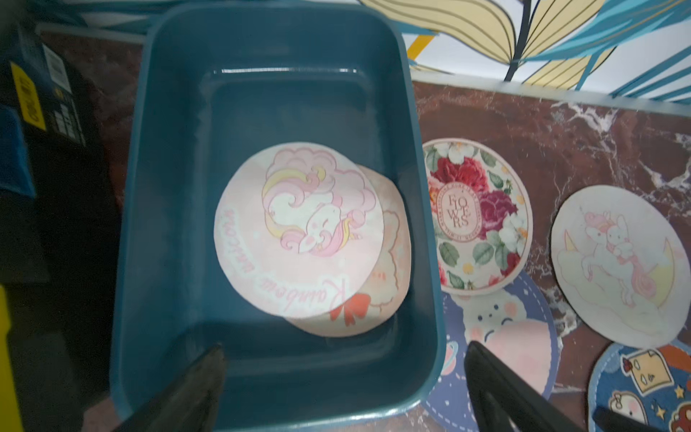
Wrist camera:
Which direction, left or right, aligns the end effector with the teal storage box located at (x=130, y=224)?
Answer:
Left.
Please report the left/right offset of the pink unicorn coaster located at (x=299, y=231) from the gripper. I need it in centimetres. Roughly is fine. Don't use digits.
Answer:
Left: five centimetres.
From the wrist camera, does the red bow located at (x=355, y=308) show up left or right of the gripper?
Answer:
Right.
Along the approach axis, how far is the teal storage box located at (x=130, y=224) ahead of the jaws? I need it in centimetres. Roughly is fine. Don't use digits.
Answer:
Ten centimetres.
